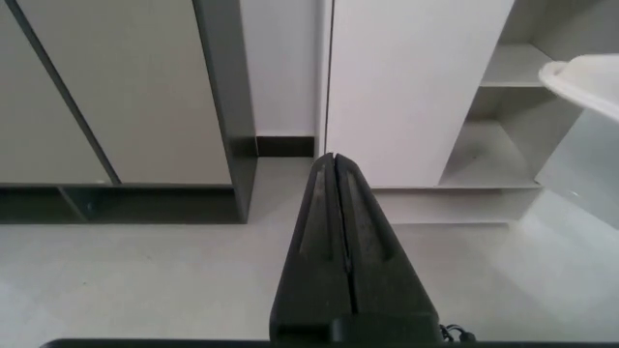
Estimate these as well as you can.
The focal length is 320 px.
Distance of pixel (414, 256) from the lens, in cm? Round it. 69 cm
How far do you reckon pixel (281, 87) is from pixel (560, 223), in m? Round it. 0.75 m
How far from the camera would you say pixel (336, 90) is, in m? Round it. 0.49 m
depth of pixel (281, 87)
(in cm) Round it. 78 cm
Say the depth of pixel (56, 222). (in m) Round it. 0.73 m
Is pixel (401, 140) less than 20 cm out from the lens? no
